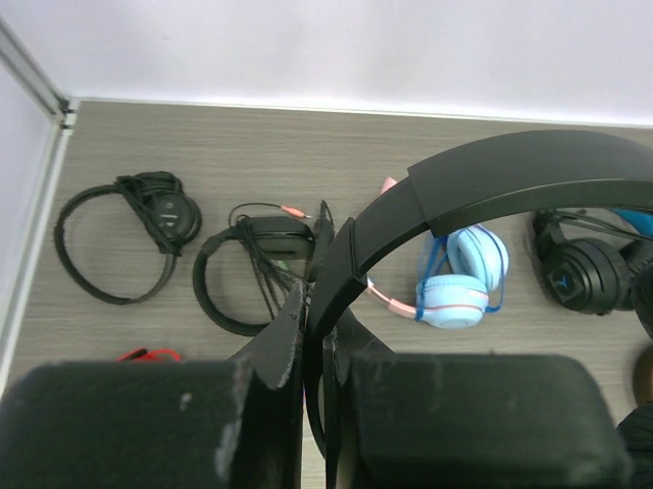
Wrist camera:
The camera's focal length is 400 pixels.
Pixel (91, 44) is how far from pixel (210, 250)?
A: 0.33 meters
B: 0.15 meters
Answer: A: 0.33 meters
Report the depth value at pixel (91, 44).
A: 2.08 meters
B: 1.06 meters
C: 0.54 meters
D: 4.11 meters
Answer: C: 0.54 meters
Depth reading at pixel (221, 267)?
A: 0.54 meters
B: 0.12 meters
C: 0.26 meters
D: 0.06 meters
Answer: A: 0.54 meters
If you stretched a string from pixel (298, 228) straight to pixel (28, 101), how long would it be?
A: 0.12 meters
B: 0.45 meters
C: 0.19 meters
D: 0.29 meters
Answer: B: 0.45 meters
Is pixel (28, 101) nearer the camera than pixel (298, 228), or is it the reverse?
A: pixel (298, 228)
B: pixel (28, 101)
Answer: A: pixel (298, 228)
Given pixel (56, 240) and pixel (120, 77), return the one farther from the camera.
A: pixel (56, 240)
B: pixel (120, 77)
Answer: B: pixel (120, 77)
